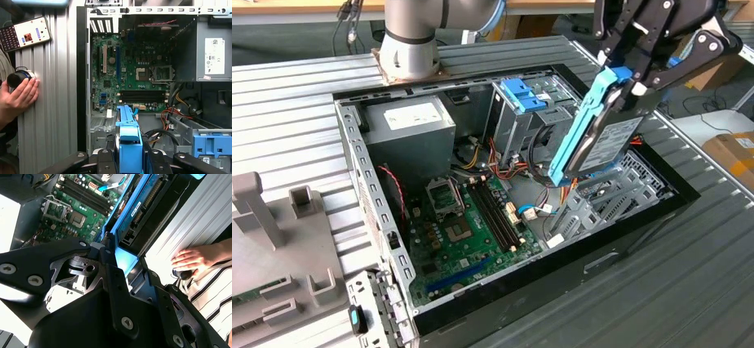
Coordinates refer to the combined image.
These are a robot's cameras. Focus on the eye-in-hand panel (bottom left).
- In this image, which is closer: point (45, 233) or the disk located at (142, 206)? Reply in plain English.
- Between point (45, 233) and the disk located at (142, 206), the one that comes first in depth is the disk located at (142, 206).
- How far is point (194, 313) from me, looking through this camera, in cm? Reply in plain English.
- Looking through the camera, point (194, 313) is about 10.1 centimetres away.
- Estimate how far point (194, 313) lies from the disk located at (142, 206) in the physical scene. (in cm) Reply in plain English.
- Going straight from the disk located at (142, 206) to point (194, 313) covers 9.4 centimetres.
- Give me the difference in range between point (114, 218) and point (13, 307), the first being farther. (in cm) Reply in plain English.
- Behind point (13, 307), at a greater camera distance, sits point (114, 218), by 14.9 centimetres.
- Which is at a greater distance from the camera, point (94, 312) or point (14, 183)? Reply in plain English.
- Ranking point (94, 312) and point (14, 183) by depth, the farther comes out as point (14, 183).
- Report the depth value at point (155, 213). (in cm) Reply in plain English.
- The range from the camera to point (155, 213) is 13.2 centimetres.
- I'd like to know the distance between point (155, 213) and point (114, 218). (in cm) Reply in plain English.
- The 3D distance between point (155, 213) and point (114, 218) comes to 8.7 centimetres.
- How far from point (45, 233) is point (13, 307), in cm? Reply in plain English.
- Measured in 3D, the distance from point (13, 307) to point (45, 233) is 44.0 centimetres.
